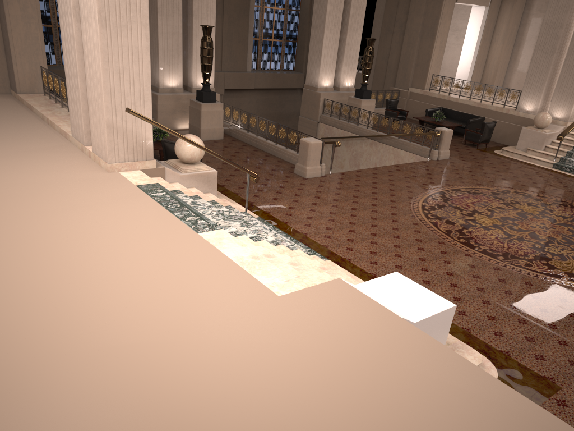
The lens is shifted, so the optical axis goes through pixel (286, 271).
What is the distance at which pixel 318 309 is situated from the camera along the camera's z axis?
4419mm

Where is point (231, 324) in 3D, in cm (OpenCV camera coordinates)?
(-46, 43, 409)

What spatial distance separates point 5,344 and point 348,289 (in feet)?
9.61

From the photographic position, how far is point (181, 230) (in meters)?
5.66

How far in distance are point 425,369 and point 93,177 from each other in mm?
5388

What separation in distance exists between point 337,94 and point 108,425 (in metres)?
16.2

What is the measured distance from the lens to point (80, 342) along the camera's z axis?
3.68m

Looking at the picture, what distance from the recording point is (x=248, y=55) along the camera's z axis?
22.3 metres

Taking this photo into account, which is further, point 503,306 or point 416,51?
point 416,51

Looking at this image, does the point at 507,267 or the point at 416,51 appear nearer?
the point at 507,267

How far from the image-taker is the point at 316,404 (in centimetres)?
334

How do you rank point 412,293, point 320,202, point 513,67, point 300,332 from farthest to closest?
1. point 513,67
2. point 320,202
3. point 412,293
4. point 300,332

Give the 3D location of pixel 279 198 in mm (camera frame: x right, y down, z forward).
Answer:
(-150, -1454, 9806)

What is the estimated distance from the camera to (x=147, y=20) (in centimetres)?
667

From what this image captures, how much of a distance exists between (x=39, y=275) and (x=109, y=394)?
1.82m

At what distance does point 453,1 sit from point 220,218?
54.0ft

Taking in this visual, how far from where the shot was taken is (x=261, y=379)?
3516 millimetres

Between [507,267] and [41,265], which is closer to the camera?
[41,265]

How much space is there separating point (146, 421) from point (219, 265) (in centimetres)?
218

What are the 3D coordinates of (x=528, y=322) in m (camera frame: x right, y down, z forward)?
(3.16, 0.66, 6.46)

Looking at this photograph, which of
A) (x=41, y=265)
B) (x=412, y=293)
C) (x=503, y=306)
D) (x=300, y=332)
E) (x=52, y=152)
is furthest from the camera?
(x=52, y=152)

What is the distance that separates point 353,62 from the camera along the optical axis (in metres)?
17.4

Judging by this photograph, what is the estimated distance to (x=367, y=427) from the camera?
320 cm
